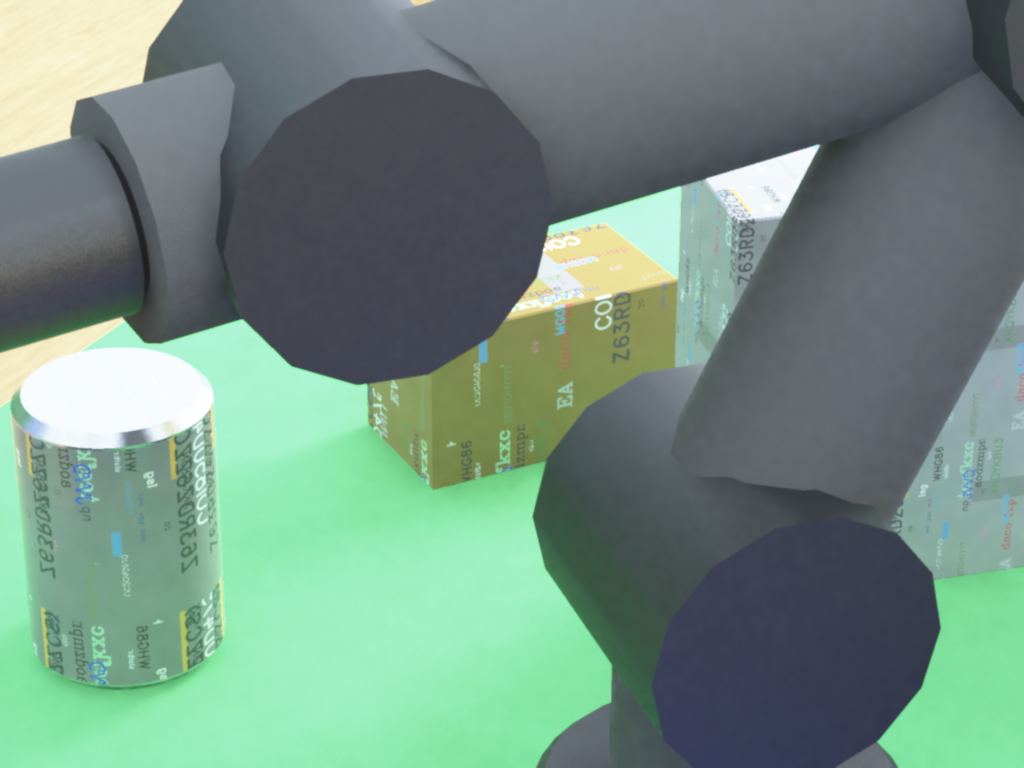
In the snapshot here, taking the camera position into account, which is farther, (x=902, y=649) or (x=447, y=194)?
(x=902, y=649)

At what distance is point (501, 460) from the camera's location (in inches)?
48.26

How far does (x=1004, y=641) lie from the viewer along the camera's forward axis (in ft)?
3.66

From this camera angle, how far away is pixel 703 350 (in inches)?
43.85

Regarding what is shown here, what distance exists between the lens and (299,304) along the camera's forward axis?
819mm

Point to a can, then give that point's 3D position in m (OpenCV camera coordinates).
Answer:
(119, 517), at (-0.141, 0.048, 1.046)

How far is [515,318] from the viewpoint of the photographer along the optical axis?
1198 mm

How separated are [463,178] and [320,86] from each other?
0.05 m

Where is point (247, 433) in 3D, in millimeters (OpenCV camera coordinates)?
(-115, 21, 1259)

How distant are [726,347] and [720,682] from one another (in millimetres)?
104

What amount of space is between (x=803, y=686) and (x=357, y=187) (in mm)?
219

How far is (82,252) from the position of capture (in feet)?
2.64

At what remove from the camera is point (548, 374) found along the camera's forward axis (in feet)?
4.00

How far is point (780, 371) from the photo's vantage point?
883 mm

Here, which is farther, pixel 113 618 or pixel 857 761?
pixel 113 618

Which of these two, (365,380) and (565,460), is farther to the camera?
(565,460)

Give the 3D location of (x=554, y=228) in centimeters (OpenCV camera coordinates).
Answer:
(2.1, -7.7, 144.4)

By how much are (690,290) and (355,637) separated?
0.19 meters
